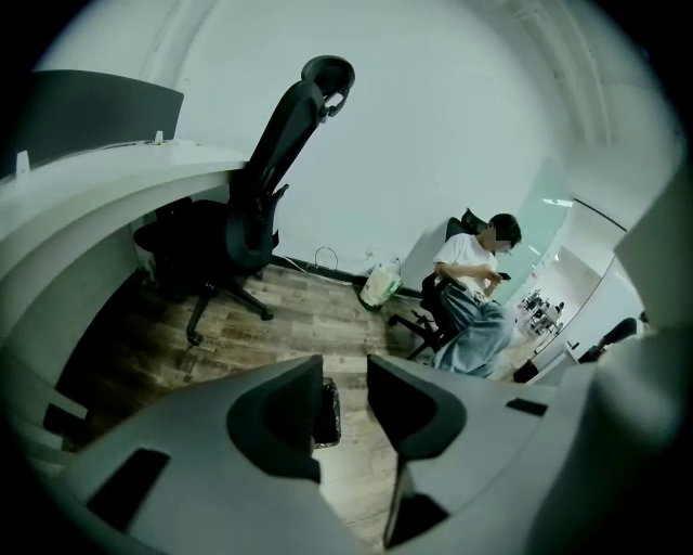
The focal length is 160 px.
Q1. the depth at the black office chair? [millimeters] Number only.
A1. 545

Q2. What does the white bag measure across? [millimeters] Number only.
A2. 227

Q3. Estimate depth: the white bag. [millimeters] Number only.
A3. 1214

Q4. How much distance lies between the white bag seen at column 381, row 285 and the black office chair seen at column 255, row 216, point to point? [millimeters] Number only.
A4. 952

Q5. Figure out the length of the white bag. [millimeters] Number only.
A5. 354

